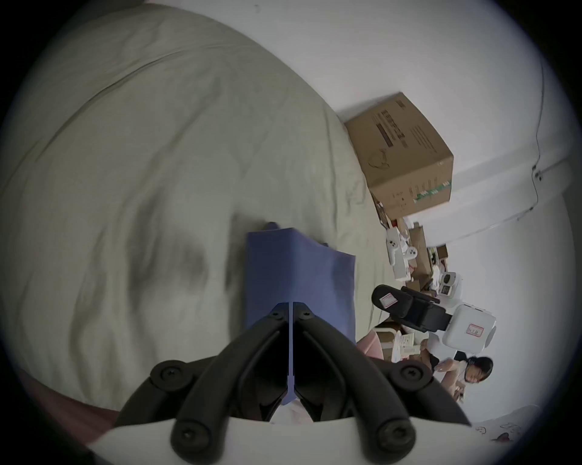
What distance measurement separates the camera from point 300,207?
0.962 feet

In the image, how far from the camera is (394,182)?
2.474 feet

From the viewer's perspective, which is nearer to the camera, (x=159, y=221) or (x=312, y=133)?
(x=159, y=221)

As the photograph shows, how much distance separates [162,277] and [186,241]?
41 mm

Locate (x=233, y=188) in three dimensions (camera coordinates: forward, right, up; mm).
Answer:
(201, -71, 55)

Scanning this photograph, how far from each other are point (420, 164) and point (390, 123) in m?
0.346

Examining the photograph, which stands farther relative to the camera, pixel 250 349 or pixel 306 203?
pixel 306 203

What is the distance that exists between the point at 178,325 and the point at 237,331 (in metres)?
0.061

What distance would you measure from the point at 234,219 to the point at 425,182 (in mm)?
985

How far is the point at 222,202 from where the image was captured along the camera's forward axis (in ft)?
0.602

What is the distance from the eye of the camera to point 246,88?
0.288 metres

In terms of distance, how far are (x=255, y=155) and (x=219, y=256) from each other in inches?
6.62

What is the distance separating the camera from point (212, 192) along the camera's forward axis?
0.177 m

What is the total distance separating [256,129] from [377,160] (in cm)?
79.5

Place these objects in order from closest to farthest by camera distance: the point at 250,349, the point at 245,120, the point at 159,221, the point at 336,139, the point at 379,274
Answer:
the point at 250,349
the point at 159,221
the point at 245,120
the point at 379,274
the point at 336,139

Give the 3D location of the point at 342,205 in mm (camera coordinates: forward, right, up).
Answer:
(446, 139, 74)

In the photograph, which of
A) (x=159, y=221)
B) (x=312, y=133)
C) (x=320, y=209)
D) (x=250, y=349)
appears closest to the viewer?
(x=250, y=349)

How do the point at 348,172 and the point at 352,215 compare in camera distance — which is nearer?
the point at 352,215

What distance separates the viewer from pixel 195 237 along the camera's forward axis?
0.150 meters

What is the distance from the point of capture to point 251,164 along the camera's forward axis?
0.235 m

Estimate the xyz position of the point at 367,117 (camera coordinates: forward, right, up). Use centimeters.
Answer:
(90.7, 50.6, 77.6)

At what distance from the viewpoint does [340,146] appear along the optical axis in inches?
25.58

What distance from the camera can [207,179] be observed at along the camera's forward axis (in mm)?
176
